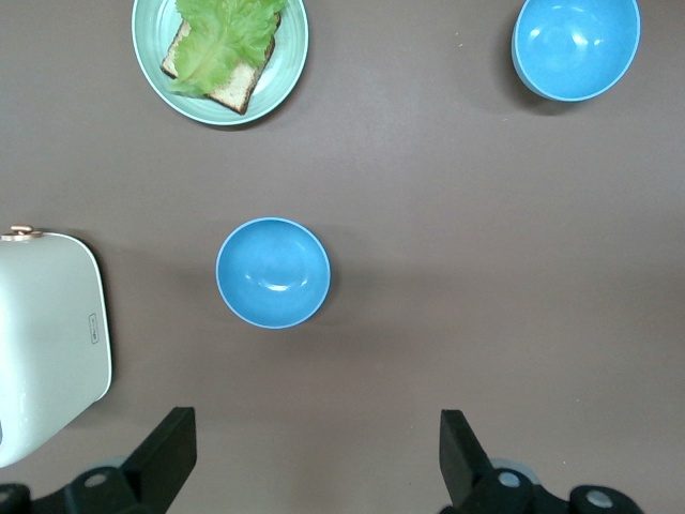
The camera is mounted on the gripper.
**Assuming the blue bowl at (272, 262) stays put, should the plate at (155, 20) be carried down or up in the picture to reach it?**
down

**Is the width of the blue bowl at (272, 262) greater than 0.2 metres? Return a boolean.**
false

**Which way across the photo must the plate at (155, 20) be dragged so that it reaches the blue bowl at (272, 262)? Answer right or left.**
right

